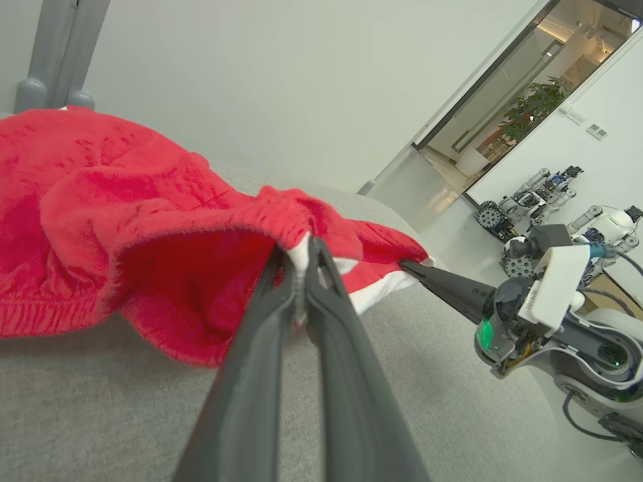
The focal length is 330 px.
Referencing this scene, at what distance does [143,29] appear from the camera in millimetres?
484

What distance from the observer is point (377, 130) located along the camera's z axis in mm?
1019

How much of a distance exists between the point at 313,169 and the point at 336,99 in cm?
23.0

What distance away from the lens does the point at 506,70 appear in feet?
13.712

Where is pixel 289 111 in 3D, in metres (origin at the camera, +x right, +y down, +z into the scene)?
(-0.077, -0.315, 0.778)

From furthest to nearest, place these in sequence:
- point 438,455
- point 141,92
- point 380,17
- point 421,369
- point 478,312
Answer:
point 380,17 > point 141,92 > point 421,369 > point 478,312 > point 438,455

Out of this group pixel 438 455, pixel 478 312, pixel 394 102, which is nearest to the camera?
pixel 438 455

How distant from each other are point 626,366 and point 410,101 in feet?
2.970

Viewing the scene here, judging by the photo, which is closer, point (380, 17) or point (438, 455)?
point (438, 455)

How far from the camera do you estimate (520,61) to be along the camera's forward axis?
4.064 meters

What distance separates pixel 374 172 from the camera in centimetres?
120.2

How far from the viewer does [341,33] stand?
0.687 meters

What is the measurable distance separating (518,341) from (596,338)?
52 millimetres

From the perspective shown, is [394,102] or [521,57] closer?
[394,102]

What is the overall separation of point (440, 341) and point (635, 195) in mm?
3777

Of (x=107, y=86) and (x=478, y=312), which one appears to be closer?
(x=478, y=312)

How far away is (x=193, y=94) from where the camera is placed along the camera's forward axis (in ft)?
2.011

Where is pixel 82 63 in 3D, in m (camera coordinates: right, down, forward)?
(-0.384, -0.288, 0.470)

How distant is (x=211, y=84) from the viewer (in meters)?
0.618

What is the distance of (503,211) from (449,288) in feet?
12.303

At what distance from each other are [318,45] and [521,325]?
656 millimetres

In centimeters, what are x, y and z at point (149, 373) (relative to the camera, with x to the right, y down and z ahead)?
(-8.8, 6.9, 16.1)

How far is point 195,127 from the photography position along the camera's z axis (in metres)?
0.671
